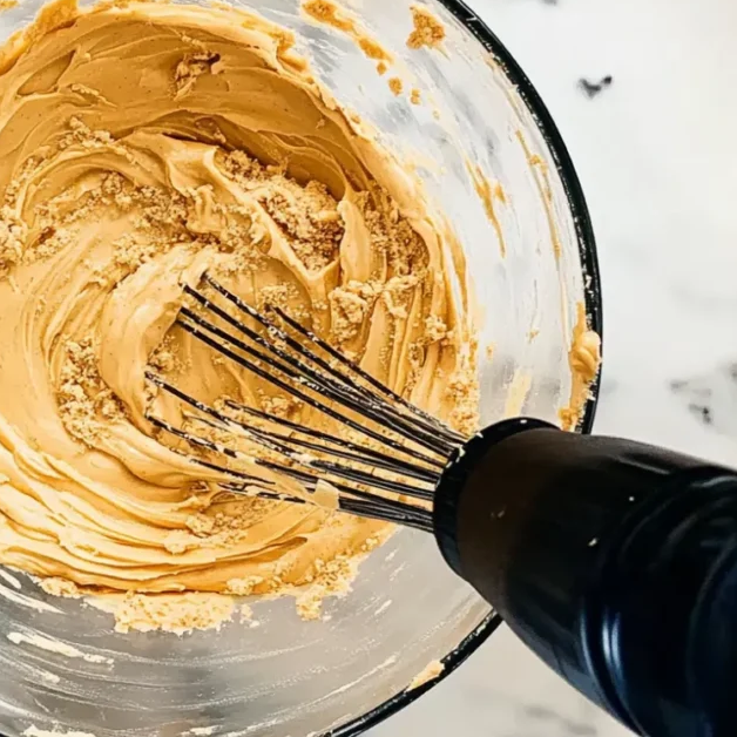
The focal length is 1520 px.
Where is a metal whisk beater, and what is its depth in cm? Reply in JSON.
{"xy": [322, 381], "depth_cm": 39.9}
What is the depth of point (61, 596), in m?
0.42
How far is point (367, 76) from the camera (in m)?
0.41
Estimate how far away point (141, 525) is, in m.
0.43
